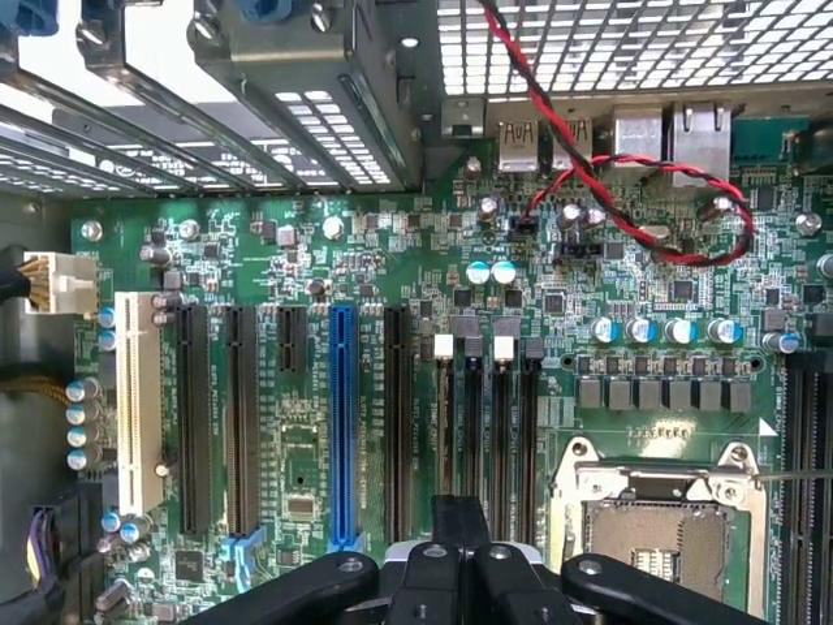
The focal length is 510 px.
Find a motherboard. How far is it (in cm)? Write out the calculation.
Position in the image: (310, 365)
Edge pixels: (77, 373), (789, 371)
Apparent size = sqrt((789 - 77)^2 + (373 - 371)^2) = 712 px
True size ≈ 27.6 cm
Distance = focal length * true size / apparent size = 510 * 27.6 / 712 = 19.8 cm
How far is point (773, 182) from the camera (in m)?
0.181
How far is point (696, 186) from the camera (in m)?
0.156
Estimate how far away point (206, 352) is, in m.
0.203
